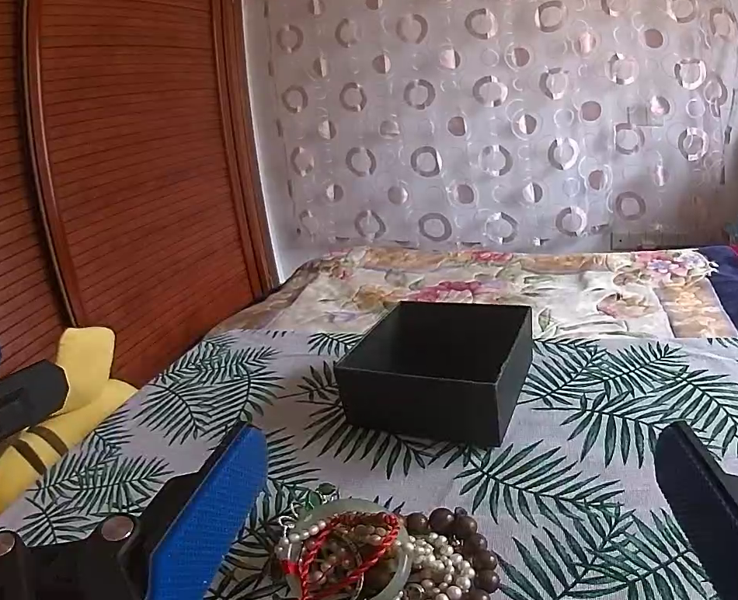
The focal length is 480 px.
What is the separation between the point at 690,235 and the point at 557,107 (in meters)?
0.857

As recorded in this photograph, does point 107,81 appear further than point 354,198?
No

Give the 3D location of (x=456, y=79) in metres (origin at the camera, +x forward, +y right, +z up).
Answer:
(1.977, 0.363, 0.995)

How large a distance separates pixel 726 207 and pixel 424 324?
2067mm

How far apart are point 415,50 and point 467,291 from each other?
1.299 meters

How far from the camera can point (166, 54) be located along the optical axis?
3.605 ft

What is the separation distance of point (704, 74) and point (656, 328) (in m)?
1.463

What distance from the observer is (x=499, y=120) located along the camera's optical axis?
1.984 m

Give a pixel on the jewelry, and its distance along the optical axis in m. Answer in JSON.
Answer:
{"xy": [377, 567], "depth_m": 0.219}

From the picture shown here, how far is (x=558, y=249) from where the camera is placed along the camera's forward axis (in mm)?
2114

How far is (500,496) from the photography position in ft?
0.915

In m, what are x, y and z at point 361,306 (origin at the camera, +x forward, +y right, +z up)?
(1.320, -0.021, -0.018)

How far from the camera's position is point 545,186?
6.658 feet

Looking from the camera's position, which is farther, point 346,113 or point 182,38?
point 346,113

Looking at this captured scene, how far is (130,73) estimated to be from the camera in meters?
0.996

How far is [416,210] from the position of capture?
2278mm

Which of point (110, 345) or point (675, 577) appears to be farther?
point (110, 345)

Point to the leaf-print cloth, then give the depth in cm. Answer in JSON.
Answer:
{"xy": [620, 548], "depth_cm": 21.5}

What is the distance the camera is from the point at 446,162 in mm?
2139
